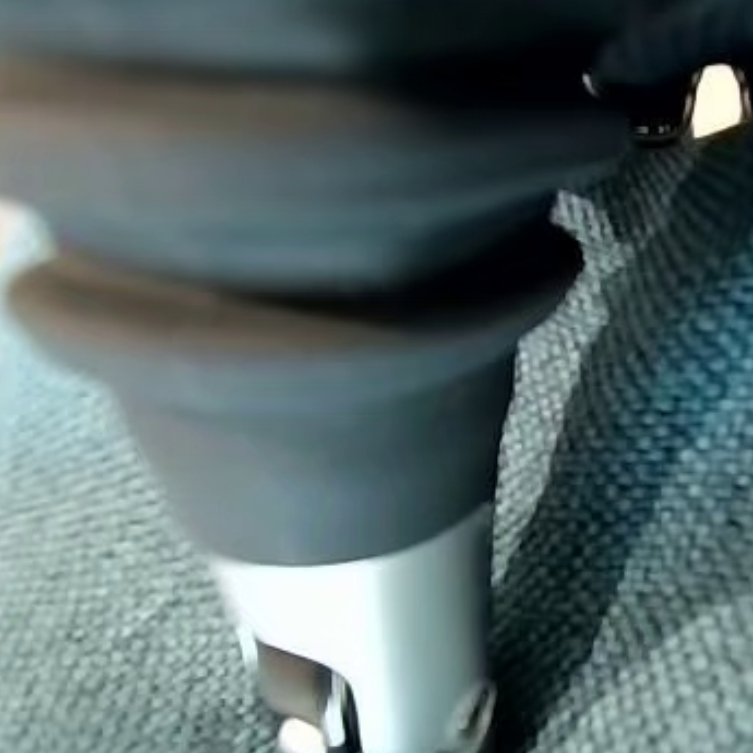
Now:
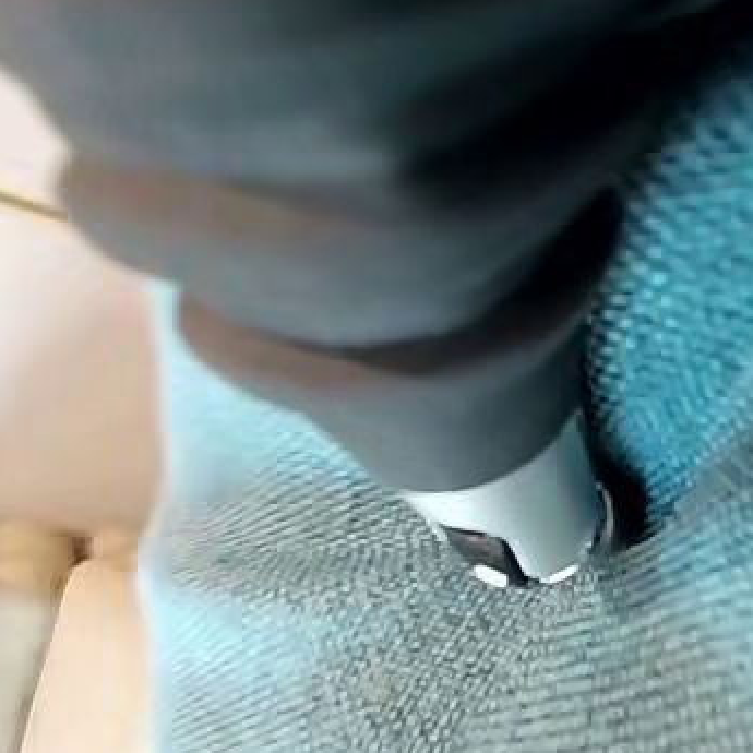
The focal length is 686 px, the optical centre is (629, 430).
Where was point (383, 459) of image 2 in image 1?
moved
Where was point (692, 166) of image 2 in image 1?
moved
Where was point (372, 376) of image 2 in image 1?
moved
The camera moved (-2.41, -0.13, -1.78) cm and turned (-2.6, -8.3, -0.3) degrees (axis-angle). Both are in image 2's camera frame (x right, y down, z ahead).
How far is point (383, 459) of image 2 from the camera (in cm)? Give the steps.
Same point in image 1: it moved, so can't triangulate
Depth by eye ≈ 7.7 cm
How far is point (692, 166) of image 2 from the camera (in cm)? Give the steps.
Same point in image 1: it moved, so can't triangulate
Depth by eye ≈ 7.7 cm
